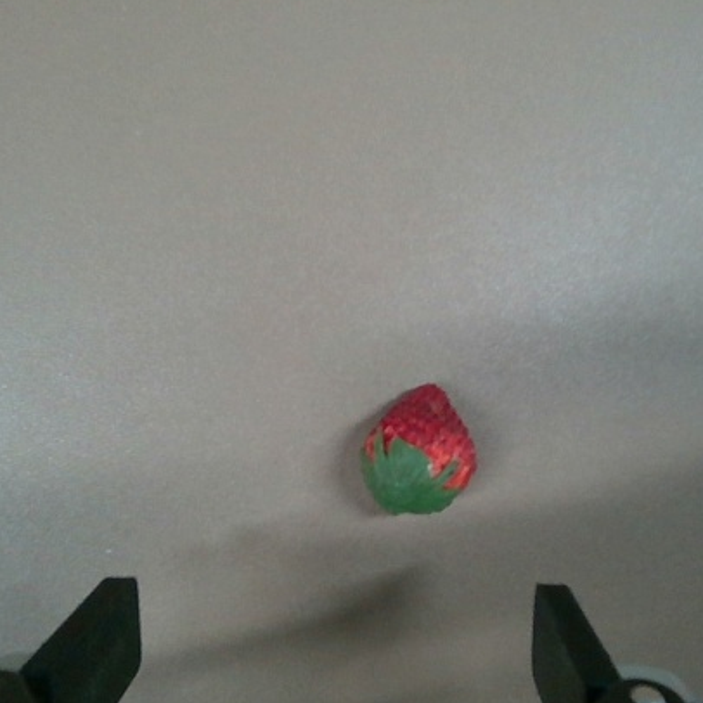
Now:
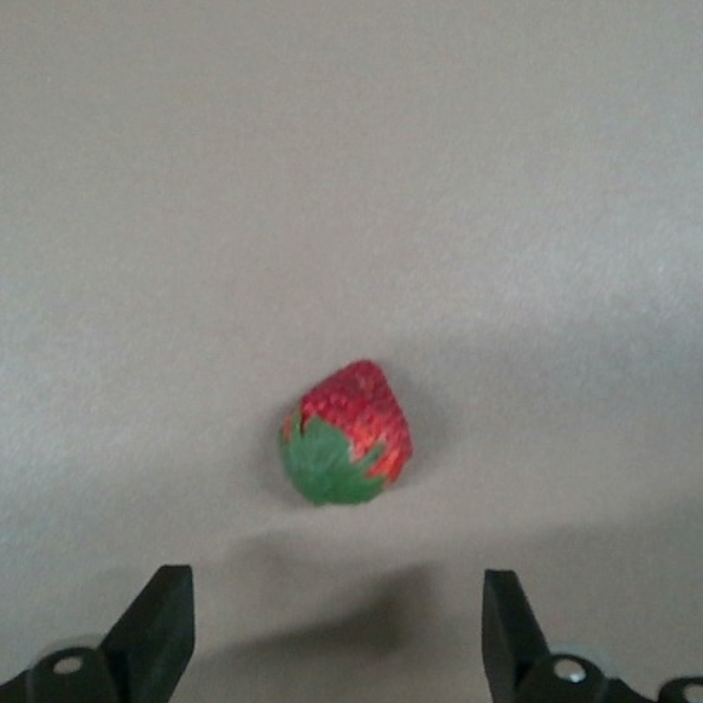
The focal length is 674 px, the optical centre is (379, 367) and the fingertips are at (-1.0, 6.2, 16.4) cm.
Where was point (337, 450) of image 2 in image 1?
[419, 468]
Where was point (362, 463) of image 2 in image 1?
[440, 478]
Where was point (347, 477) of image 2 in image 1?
[427, 490]
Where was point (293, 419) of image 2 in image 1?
[375, 440]
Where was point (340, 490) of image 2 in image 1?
[419, 502]
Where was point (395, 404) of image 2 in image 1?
[461, 423]
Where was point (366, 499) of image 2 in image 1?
[439, 508]
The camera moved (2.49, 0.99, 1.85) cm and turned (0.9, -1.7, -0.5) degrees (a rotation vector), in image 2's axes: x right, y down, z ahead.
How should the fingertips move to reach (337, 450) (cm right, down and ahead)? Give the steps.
In image 1: (419, 468)
Lens distortion: small
Without the rotation = (419, 468) rotated by (-0.9, 1.7, 0.5) degrees = (438, 480)
Parallax in x = 438 - 337 = 101 px
Pixels from centre = 438 - 379 = 59 px
Depth = (focal length * move right - pixels from centre * move ahead) / parallax = (674 * 2.49 - 59 * 1.85) / 101 = (1678.26 - 109.15) / 101 = 1569.11 / 101 = 15.5 cm
Right of the camera = (x - centre x) * depth / focal length = (337 - 379) * 15.5 / 674 = -1.0 cm
Down from the camera = (y - centre y) * depth / focal length = (450 - 367) * 15.5 / 674 = 1.9 cm
From the fingertips = (right, down, depth) - fingertips = (-1.0, 1.9, 15.5) - (-1.0, 6.2, 16.4) = (0.0, -4.3, -0.9) cm
Between the fingers? no
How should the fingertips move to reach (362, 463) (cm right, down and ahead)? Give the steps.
In image 1: (440, 478)
Lens distortion: small
Without the rotation = (440, 478) rotated by (-0.9, 1.7, 0.5) degrees = (459, 490)
Parallax in x = 459 - 362 = 97 px
Pixels from centre = 459 - 379 = 80 px
Depth = (focal length * move right - pixels from centre * move ahead) / parallax = (674 * 2.49 - 80 * 1.85) / 97 = (1678.26 - 148) / 97 = 1530.26 / 97 = 15.8 cm
Right of the camera = (x - centre x) * depth / focal length = (362 - 379) * 15.8 / 674 = -0.4 cm
Down from the camera = (y - centre y) * depth / focal length = (463 - 367) * 15.8 / 674 = 2.3 cm
From the fingertips = (right, down, depth) - fingertips = (-0.4, 2.3, 15.8) - (-1.0, 6.2, 16.4) = (0.6, -3.9, -0.6) cm
Between the fingers? no
